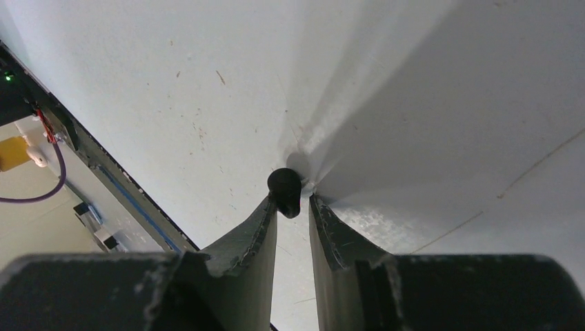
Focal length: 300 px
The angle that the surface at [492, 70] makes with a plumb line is 90°.
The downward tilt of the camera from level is 38°.
